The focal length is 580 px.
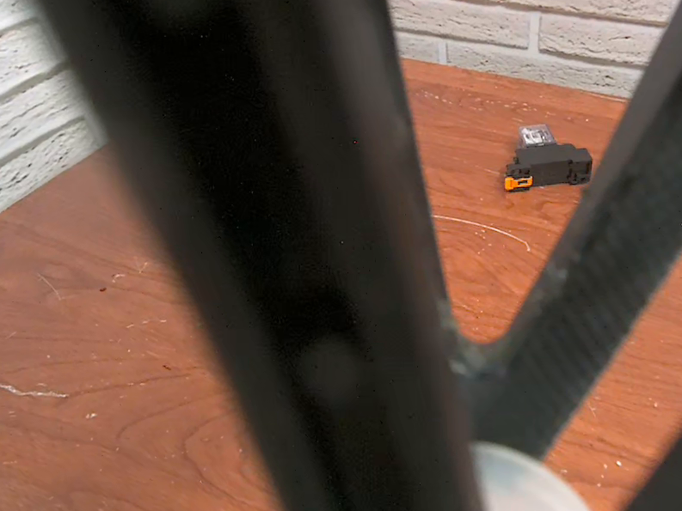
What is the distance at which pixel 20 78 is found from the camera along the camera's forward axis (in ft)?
1.936

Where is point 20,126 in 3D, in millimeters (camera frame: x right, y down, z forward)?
(-285, -113, 600)

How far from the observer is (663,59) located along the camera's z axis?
55 mm

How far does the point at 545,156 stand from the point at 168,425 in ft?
1.095

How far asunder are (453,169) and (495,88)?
0.152m

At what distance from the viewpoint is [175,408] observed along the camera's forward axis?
38.0 centimetres

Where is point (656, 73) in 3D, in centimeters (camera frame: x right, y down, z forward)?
(3.3, -1.8, 5.6)

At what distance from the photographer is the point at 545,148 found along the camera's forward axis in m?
0.475

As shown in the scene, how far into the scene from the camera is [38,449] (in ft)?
1.237

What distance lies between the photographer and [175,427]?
1.215 feet

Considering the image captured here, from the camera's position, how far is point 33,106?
0.605 m

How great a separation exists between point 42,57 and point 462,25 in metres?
0.431

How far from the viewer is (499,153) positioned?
519mm

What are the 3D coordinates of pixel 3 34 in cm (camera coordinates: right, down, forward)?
(-28.6, -18.2, 57.0)

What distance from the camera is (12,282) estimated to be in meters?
0.492

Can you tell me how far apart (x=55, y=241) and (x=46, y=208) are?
0.162ft

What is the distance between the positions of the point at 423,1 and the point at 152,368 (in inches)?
19.62
